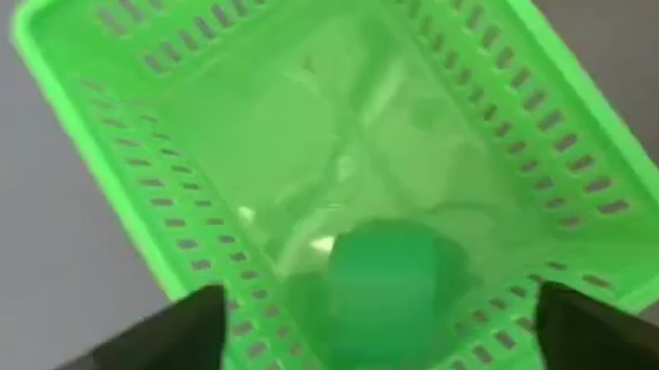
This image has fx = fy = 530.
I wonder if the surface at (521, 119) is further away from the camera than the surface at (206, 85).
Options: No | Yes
No
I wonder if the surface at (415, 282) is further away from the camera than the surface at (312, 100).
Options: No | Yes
No
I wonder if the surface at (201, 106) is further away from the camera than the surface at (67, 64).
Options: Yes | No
Yes
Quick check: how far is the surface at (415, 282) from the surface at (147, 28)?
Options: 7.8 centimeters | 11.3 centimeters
11.3 centimeters
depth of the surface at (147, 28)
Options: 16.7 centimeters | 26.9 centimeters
16.7 centimeters
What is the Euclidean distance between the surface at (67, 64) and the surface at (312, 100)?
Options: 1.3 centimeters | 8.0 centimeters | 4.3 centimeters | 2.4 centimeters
8.0 centimeters
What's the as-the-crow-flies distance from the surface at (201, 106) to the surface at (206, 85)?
0.8 centimeters
